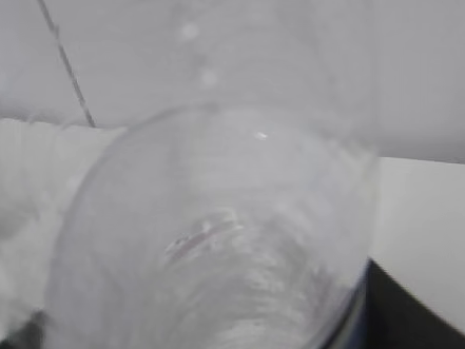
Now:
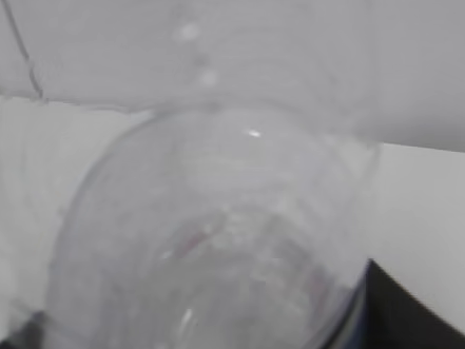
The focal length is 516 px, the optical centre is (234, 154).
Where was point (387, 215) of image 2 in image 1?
[416, 228]
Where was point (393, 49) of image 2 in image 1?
[415, 76]
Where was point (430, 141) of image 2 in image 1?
[453, 156]
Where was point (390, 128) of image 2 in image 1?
[416, 145]
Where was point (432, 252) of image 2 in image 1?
[457, 261]
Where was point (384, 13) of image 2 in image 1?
[405, 46]
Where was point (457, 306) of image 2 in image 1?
out of view
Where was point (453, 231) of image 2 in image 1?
out of view
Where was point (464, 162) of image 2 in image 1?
out of view
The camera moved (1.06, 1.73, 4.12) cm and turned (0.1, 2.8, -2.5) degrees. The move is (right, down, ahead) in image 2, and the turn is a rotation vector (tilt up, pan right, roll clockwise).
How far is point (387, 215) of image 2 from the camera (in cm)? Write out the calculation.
Same point in image 1: (416, 228)
Lens distortion: small
With the camera's turn undone = (416, 228) rotated by (-0.1, -2.8, 2.5) degrees = (385, 235)
Shift in y = 235 - 215 = 20 px
Pixels from centre = 235 - 154 = 81 px
Depth = (focal length × move down - pixels from centre × move ahead) / shift = (516 × 1.73 - 81 × 4.12) / 20 = (892.68 - 333.72) / 20 = 558.96 / 20 = 27.9 cm
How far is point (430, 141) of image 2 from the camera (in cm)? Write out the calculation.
Same point in image 1: (453, 156)
Lens distortion: small
With the camera's turn undone = (453, 156) rotated by (-0.1, -2.8, 2.5) degrees = (424, 166)
Shift in y = 166 - 141 = 25 px
Pixels from centre = 166 - 154 = 12 px
Depth = (focal length × move down - pixels from centre × move ahead) / shift = (516 × 1.73 - 12 × 4.12) / 25 = (892.68 - 49.44) / 25 = 843.24 / 25 = 33.7 cm
